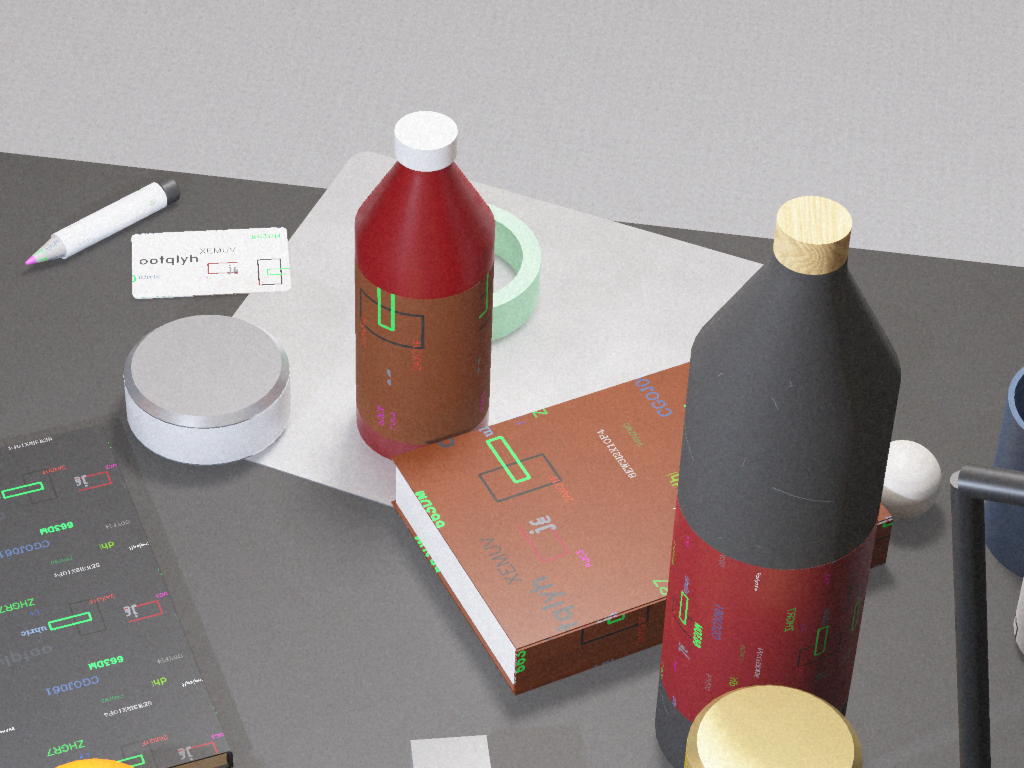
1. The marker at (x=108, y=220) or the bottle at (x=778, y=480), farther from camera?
marker
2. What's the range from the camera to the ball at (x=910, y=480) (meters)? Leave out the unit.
1.4
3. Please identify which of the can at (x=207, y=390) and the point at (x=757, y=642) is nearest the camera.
point at (x=757, y=642)
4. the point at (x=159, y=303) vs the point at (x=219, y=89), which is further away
point at (x=219, y=89)
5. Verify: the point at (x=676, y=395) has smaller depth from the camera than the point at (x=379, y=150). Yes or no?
Yes.
